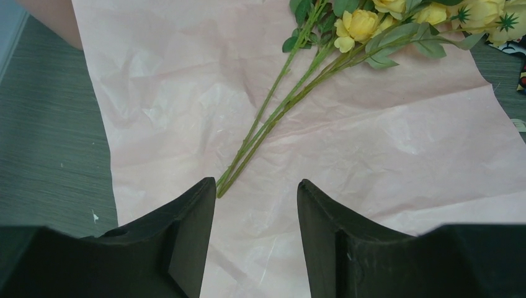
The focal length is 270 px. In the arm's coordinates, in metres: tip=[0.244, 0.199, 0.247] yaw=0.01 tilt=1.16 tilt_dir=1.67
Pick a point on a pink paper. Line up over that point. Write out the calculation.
Pink paper: pixel (399, 136)
Where the gripper would land: (293, 210)
Error right in the image ≈ 0.145 m
Error up in the image ≈ 0.093 m
Image right, in the arm's axes = (cos(yaw), sin(yaw)) = (cos(0.01), sin(0.01)) = (1.000, 0.010)
Image up, in the arm's axes = (-sin(yaw), cos(yaw)) = (-0.010, 1.000)
Move = error right × image right + error up × image up = 0.145 × (1.000, 0.010) + 0.093 × (-0.010, 1.000) = (0.144, 0.094) m
New position = tip + move = (0.244, 0.199) + (0.144, 0.094) = (0.388, 0.293) m
Distance to move = √(0.144² + 0.094²) = 0.172 m
Lined up before the move (within 0.02 m)? 0.172 ≥ 0.02, so no
